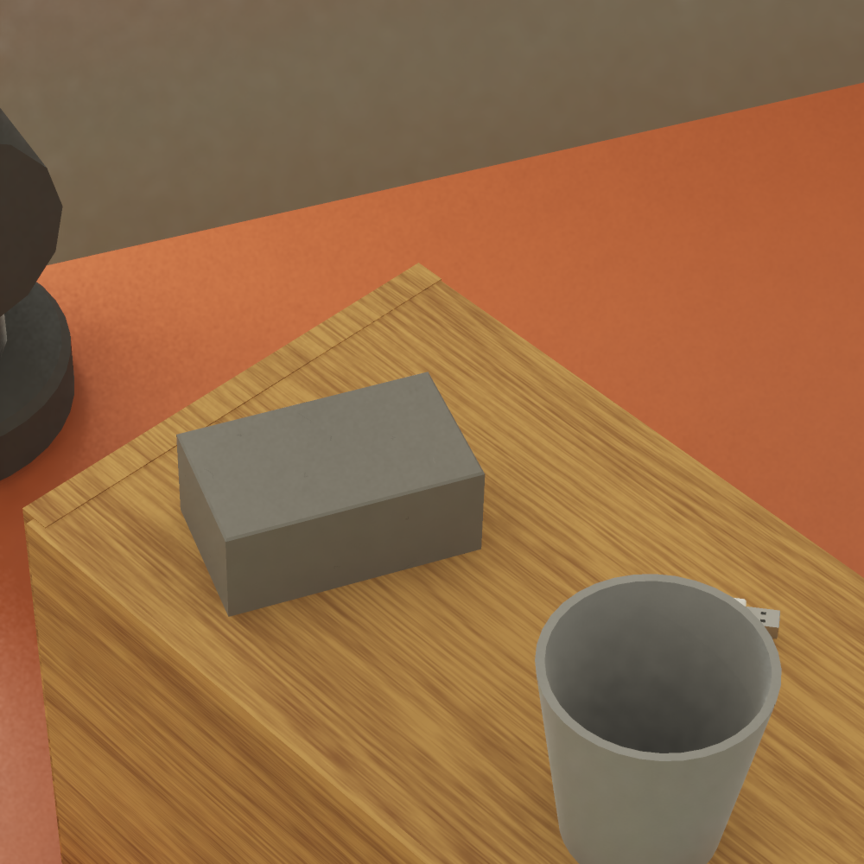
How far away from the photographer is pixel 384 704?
98.1 cm

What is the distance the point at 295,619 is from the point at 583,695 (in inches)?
4.81

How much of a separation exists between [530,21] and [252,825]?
723 mm

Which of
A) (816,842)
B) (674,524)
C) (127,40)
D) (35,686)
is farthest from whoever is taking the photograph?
(127,40)

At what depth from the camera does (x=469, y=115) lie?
5.453ft

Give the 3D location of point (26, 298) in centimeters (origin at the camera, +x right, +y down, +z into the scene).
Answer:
(-19.2, -6.3, 138.0)

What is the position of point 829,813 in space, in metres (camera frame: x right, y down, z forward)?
(0.130, 0.125, 0.952)

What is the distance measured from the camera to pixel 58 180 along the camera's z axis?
1.586m

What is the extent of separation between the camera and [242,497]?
99.4 cm

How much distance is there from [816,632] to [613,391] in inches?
15.66

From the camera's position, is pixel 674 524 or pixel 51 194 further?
pixel 51 194

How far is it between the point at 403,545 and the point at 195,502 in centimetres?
7.4

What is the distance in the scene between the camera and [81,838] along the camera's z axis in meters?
1.148

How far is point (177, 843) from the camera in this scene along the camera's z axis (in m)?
1.079

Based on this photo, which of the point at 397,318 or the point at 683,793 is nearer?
the point at 683,793

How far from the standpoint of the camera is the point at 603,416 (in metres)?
1.083

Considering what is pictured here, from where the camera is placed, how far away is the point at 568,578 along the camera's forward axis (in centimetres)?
102.4
